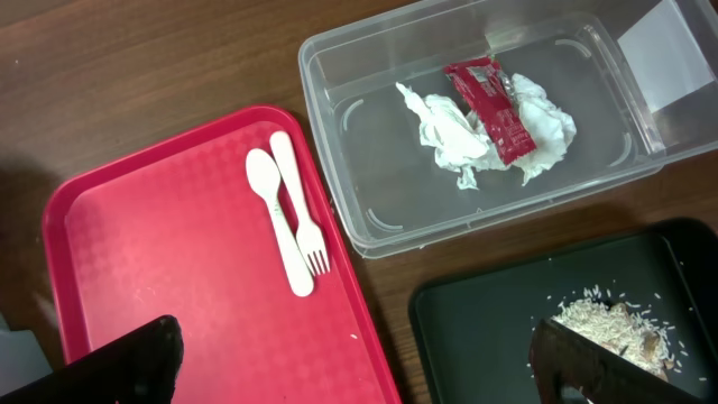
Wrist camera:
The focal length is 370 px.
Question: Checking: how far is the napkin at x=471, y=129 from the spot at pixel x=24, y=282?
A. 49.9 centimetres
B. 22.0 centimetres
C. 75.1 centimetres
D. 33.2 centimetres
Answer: A

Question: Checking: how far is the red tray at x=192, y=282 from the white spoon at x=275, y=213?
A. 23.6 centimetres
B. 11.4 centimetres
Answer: B

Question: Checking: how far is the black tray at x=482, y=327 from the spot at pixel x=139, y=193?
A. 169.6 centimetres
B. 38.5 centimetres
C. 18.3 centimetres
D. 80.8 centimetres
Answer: B

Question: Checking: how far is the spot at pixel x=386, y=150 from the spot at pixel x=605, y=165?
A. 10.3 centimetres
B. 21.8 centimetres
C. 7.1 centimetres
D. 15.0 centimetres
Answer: B

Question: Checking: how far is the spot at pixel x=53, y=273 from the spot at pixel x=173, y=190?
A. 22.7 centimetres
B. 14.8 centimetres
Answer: B

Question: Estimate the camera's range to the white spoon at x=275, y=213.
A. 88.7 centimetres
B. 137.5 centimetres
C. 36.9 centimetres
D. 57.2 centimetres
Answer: C

